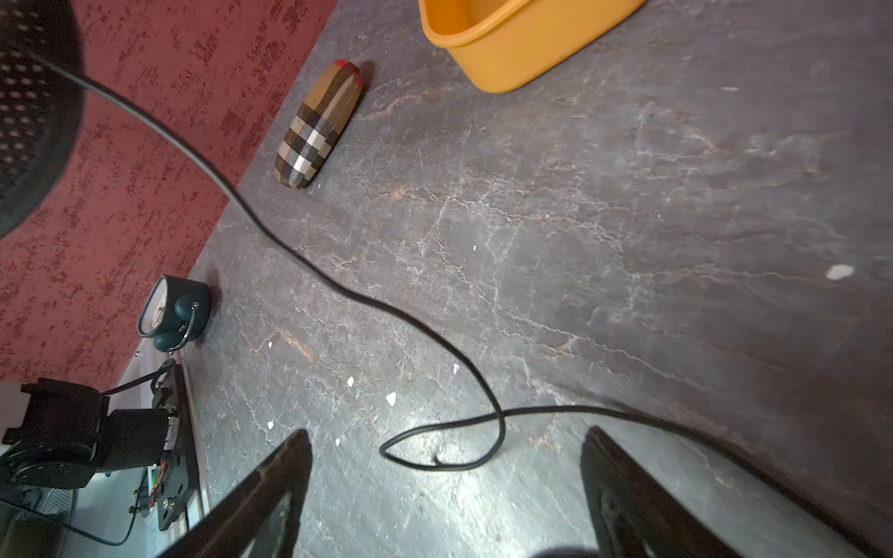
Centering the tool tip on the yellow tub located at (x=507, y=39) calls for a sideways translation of 45 mm to the right.
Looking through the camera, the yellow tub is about 199 mm away.
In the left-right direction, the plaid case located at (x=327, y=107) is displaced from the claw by 128 mm to the left.
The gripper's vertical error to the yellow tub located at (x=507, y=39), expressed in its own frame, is 121 mm up.
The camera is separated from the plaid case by 366 mm.
